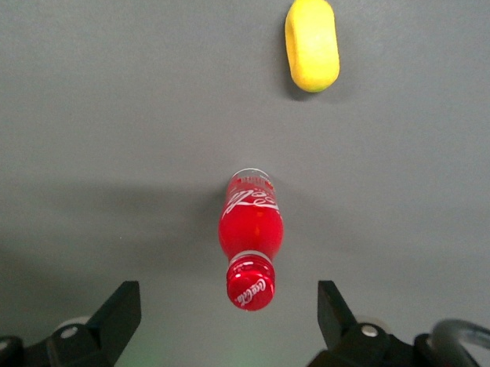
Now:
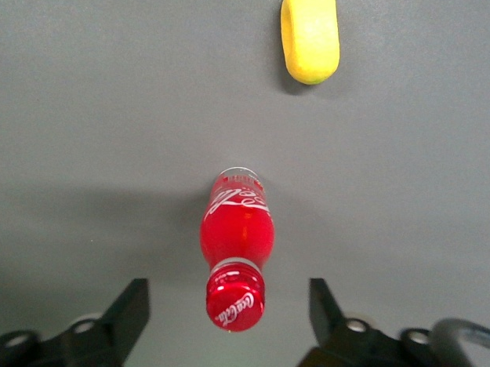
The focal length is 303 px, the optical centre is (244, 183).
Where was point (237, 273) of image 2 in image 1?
[252, 263]
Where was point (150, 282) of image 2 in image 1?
[174, 274]
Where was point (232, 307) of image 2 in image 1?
[248, 290]
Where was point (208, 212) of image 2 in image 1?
[225, 211]
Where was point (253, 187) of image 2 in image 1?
[264, 187]
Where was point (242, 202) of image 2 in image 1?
[254, 202]
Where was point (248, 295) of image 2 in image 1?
[260, 280]
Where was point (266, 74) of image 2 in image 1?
[273, 82]
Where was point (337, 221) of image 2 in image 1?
[343, 215]
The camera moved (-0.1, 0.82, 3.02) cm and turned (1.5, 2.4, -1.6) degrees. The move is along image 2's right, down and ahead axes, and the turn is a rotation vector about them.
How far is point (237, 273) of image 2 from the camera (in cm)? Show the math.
Match in image 1: (252, 263)
Lens distortion: small
Without the rotation = (252, 263) rotated by (-1.5, -2.4, 1.6) degrees = (237, 272)
Parallax in y = 272 - 273 = -1 px, too small to triangulate
Depth ≈ 13.6 cm
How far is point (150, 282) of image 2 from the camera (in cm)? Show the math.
Match in image 1: (174, 274)
Lens distortion: small
Without the rotation = (174, 274) rotated by (-1.5, -2.4, 1.6) degrees = (157, 282)
Parallax in x = 157 - 150 = 7 px, too small to triangulate
Depth ≈ 33.4 cm
